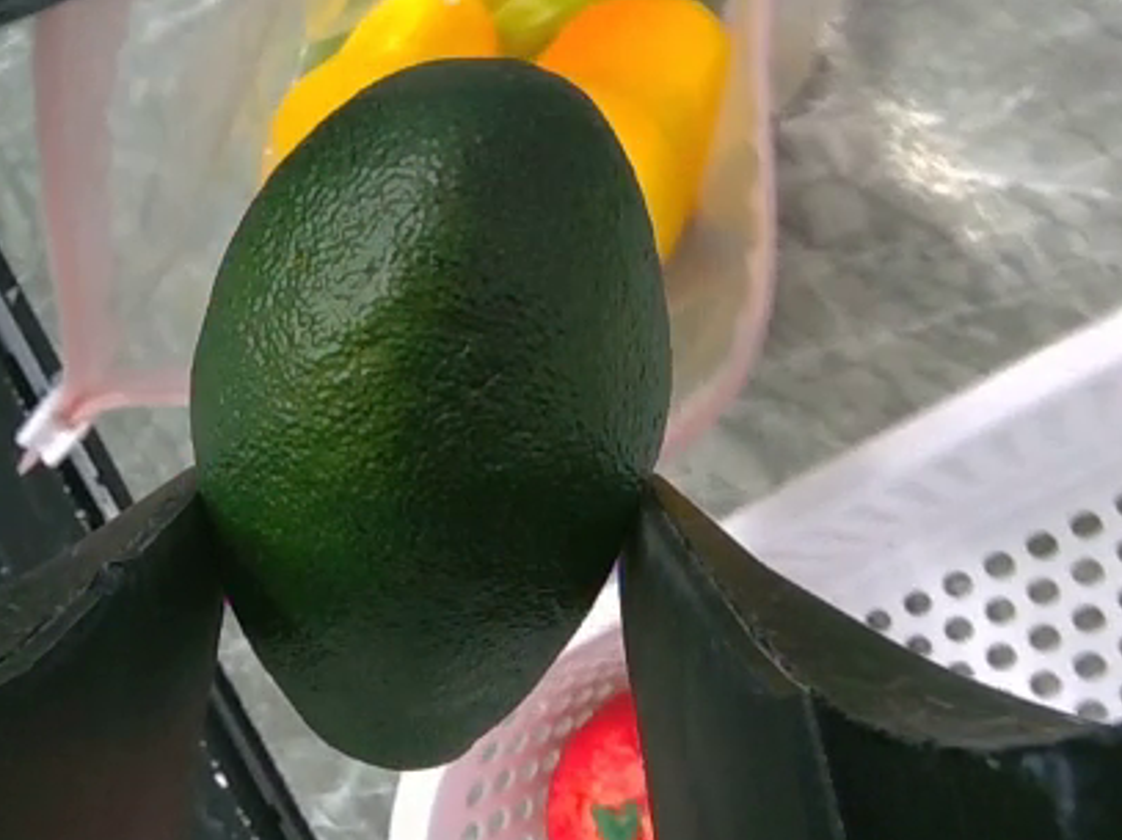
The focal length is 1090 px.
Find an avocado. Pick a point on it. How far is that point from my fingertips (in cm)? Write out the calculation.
Where the fingertips would meet: at (420, 492), depth ≈ 14.9 cm
Avocado: at (434, 406), depth ≈ 11.2 cm
Ahead = object depth - fingertip depth = 11.2 - 14.9 = -3.7 cm
Right of the fingertips ≈ 0.3 cm
Down from the fingertips ≈ -1.3 cm
Straight-line distance = √(ahead² + right² + down²) = √((-3.7)² + 0.3² + (-1.3)²) = 3.9 cm
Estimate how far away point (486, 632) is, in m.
0.124
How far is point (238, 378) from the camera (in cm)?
11.7
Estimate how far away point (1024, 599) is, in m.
0.288
